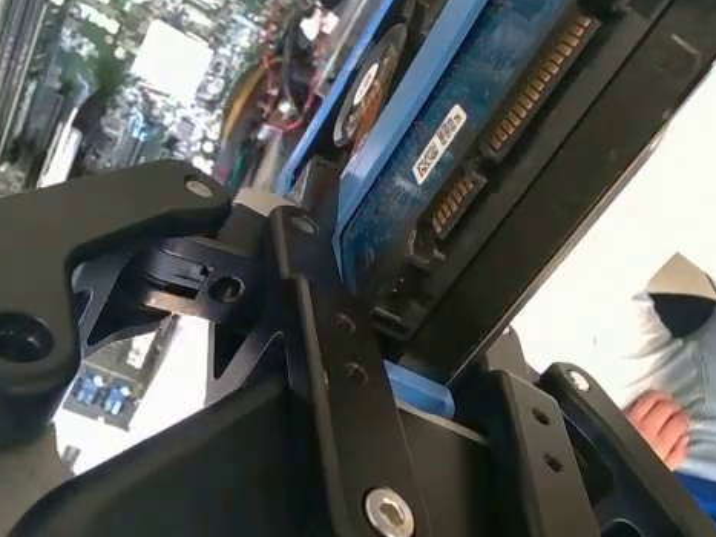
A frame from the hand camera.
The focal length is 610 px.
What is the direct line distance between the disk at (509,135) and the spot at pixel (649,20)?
Looks like 2.5cm.
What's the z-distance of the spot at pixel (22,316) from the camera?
Approximately 6.8cm.
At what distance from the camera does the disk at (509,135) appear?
I'd say 9.6cm.
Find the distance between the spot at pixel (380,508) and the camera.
It's 6.7cm away.
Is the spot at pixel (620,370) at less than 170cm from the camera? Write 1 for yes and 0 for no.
1
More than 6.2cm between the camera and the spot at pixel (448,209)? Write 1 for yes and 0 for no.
1
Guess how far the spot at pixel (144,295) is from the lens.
Roughly 10.4cm.
